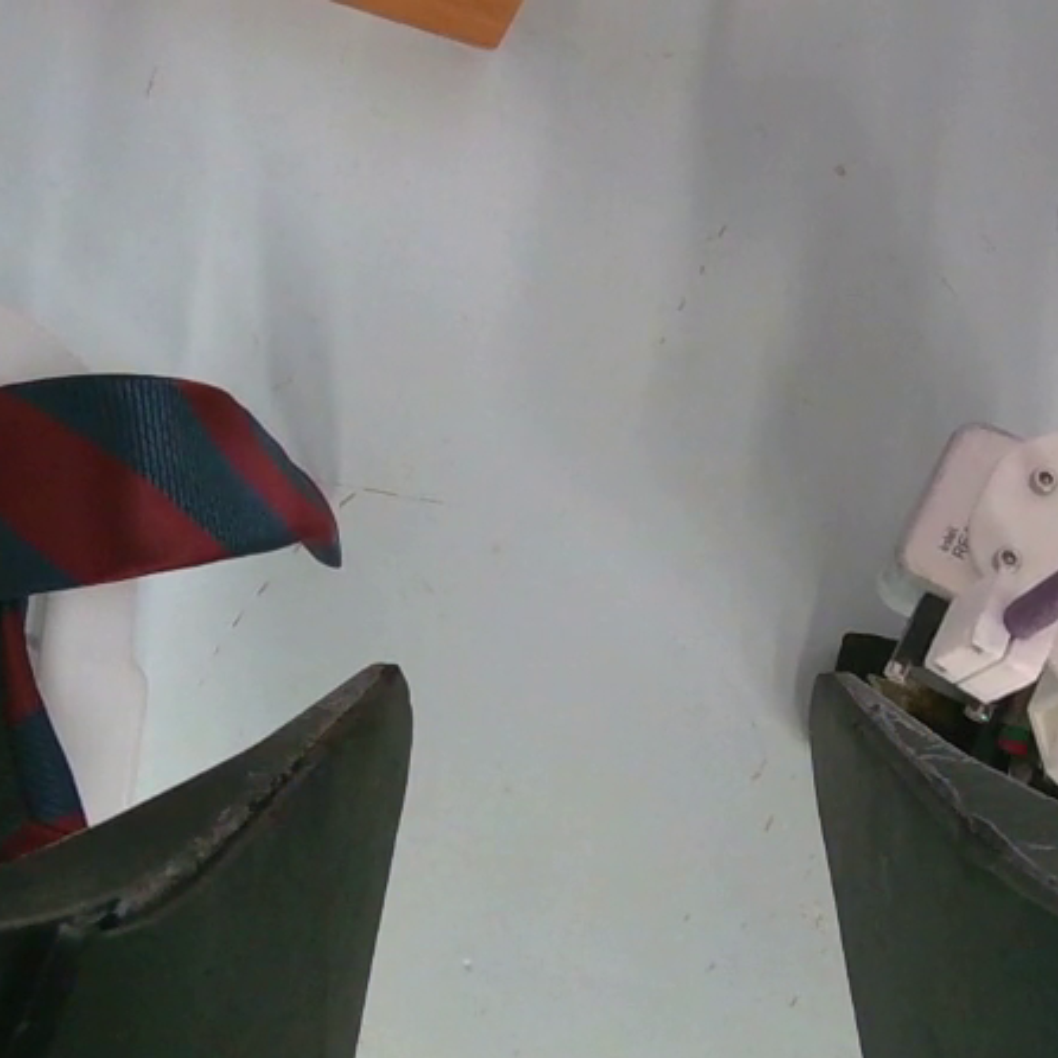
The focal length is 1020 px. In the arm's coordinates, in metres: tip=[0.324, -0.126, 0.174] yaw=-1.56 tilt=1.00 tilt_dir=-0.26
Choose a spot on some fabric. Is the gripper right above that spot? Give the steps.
Fabric: pixel (20, 492)
Spot straight below the gripper: (393, 665)
Error right in the picture ~ -0.085 m
Error up in the picture ~ 0.034 m
Picture right, in the arm's axes = (cos(yaw), sin(yaw)) = (cos(-1.56), sin(-1.56)) = (0.011, -1.000)
Picture up, in the arm's axes = (-sin(yaw), cos(yaw)) = (1.000, 0.011)
Move = error right * picture right + error up * picture up = -0.085 * (0.011, -1.000) + 0.034 * (1.000, 0.011) = (0.033, 0.085) m
Target = tip + move = (0.324, -0.126) + (0.033, 0.085) = (0.357, -0.041) m
Distance to move = sqrt(0.033**2 + 0.085**2) = 0.091 m
Lined up (within 0.02 m)? 0.091 >= 0.02, so no
